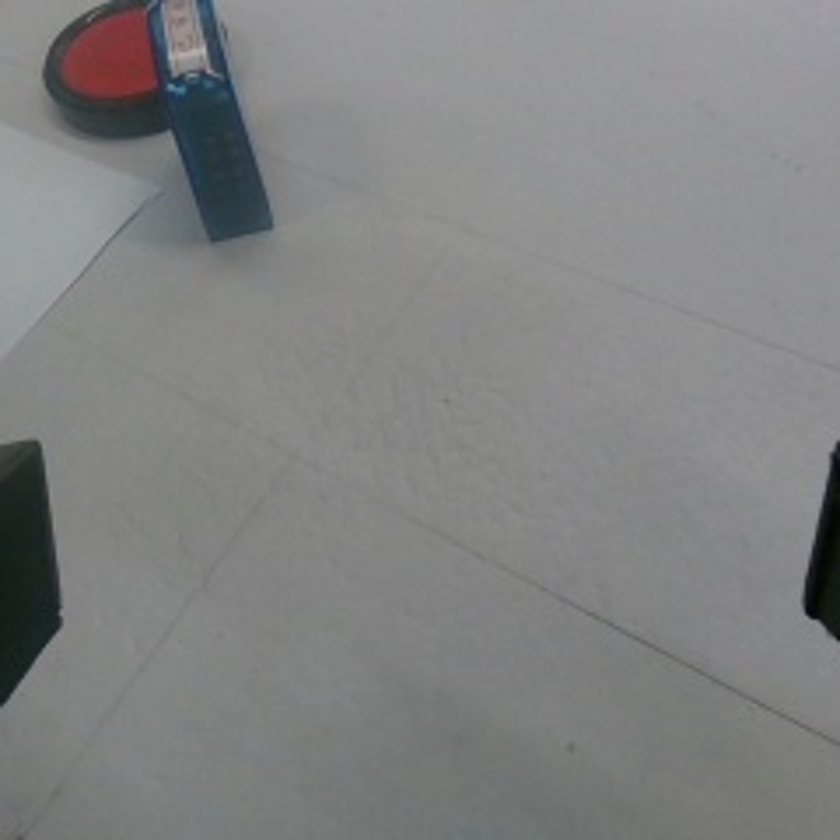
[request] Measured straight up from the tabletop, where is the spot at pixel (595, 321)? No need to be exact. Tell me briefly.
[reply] It's 0 cm up.
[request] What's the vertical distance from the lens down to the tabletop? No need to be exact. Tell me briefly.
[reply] The camera is at 18 cm.
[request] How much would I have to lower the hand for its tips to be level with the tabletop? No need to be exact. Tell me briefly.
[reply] I'd estimate 8 cm.
